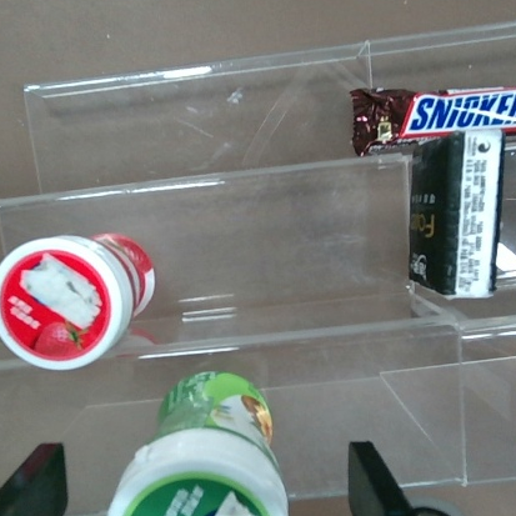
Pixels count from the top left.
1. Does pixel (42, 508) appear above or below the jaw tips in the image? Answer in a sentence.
Pixel (42, 508) appears below the jaw tips in the image.
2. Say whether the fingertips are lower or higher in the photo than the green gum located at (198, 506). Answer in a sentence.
In the photo, the fingertips appear higher than the green gum located at (198, 506).
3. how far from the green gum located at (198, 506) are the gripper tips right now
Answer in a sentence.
Right now, the green gum located at (198, 506) is 0.9 inches from the gripper tips.
